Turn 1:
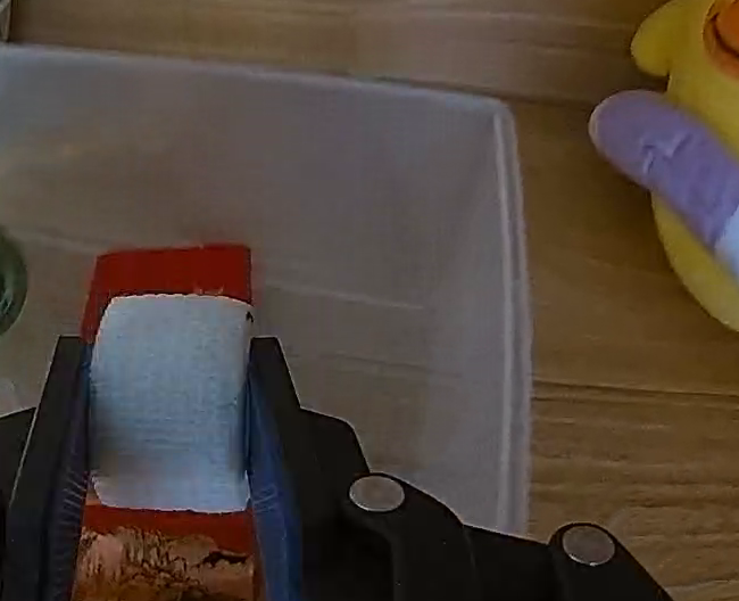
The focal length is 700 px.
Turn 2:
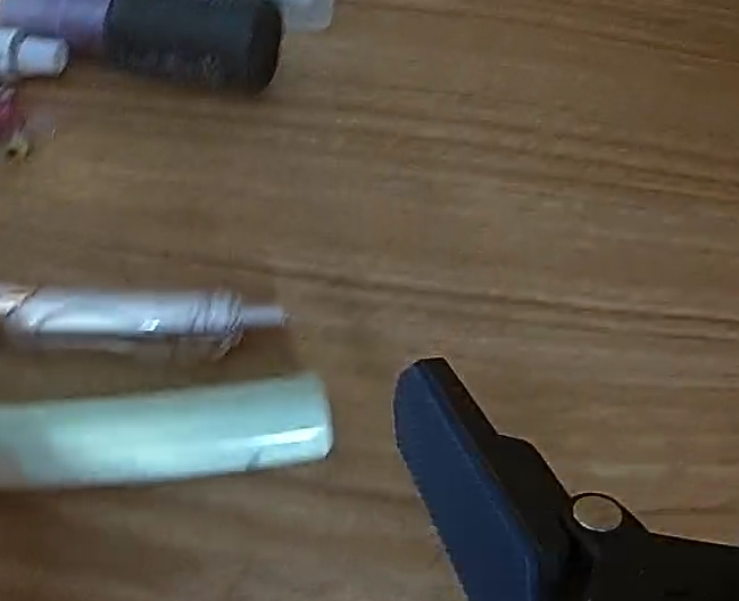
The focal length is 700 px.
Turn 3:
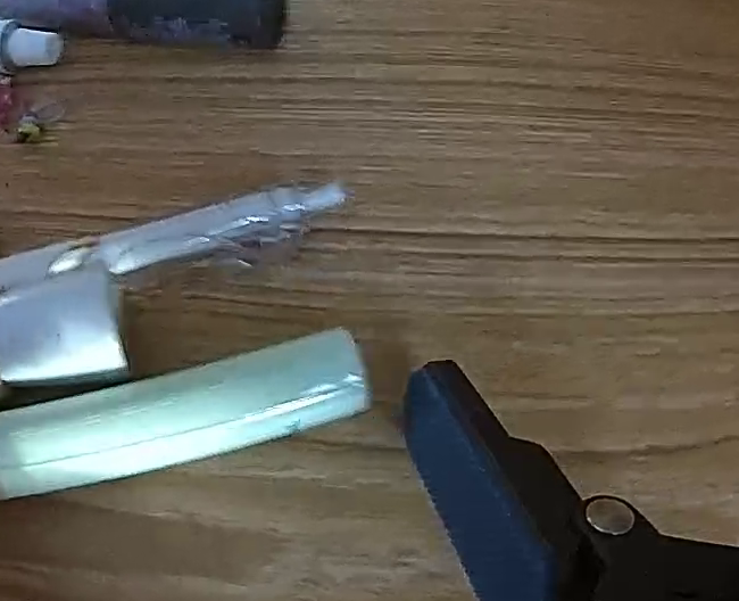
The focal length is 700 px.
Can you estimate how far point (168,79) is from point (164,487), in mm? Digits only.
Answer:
107
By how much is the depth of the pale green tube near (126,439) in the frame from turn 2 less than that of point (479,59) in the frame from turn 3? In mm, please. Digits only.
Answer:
62
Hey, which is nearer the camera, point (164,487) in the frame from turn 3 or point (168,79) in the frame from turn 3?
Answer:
point (164,487) in the frame from turn 3
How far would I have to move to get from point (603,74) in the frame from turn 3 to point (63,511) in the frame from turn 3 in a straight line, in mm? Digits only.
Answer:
168
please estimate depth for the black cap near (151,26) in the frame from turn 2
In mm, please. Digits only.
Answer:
167
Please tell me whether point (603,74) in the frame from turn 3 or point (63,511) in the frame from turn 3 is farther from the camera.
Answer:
point (603,74) in the frame from turn 3
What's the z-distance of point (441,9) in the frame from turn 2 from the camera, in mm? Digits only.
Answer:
217
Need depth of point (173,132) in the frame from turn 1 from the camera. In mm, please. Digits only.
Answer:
205
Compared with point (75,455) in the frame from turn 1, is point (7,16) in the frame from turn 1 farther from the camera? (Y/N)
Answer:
Y
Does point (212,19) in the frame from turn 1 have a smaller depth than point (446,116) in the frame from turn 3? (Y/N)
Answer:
N
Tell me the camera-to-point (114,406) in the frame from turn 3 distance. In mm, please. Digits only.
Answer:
113
